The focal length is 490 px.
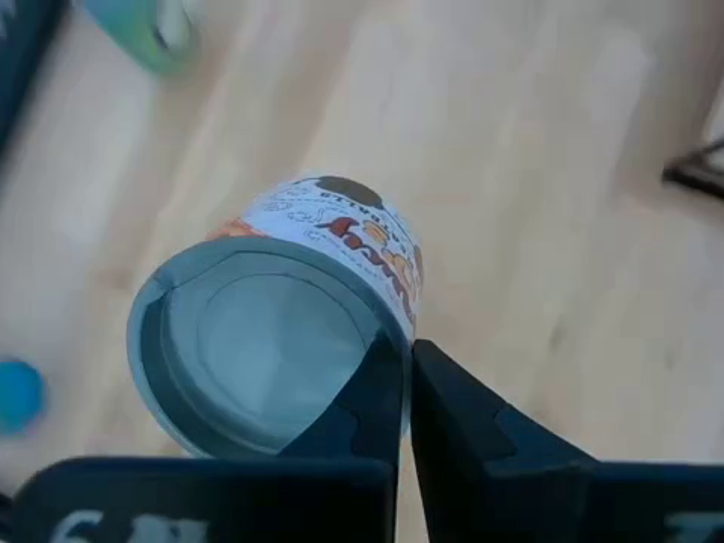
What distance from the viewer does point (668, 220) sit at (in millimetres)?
385

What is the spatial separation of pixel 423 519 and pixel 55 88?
0.471 meters

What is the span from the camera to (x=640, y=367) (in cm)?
37.7

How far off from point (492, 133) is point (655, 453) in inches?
10.98

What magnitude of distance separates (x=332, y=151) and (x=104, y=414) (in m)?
0.284

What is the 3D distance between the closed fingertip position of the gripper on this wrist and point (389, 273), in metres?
0.020

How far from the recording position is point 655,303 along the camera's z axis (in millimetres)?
381

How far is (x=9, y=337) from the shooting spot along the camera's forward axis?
0.398 meters

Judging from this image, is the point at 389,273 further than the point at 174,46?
No

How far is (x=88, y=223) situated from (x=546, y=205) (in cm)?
37.7

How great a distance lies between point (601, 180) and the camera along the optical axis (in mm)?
390

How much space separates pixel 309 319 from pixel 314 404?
0.024 meters

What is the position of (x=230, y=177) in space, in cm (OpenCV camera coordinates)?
(-11.0, -7.8, 40.2)

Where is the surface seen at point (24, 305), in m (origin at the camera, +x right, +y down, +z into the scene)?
(-0.283, 0.029, 0.400)

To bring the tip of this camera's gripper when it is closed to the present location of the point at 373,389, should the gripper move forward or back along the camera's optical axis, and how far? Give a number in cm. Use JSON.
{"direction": "back", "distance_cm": 3.1}

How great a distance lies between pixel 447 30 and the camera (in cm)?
40.5

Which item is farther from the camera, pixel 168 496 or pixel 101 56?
pixel 101 56

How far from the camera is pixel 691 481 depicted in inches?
1.37

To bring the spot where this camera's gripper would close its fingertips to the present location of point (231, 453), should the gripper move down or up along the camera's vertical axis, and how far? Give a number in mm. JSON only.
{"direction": "down", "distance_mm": 26}

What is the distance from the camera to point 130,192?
0.404 metres

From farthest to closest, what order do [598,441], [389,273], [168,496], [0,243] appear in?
1. [0,243]
2. [598,441]
3. [389,273]
4. [168,496]

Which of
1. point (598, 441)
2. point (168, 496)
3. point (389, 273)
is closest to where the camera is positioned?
point (168, 496)

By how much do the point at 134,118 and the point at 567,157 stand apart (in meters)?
0.360

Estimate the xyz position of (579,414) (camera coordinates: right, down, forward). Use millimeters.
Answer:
(168, 110, 376)

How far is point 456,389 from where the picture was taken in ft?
0.259

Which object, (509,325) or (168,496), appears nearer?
(168,496)

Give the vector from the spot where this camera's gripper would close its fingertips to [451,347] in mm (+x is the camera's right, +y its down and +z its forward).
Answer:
(62, 40, 275)
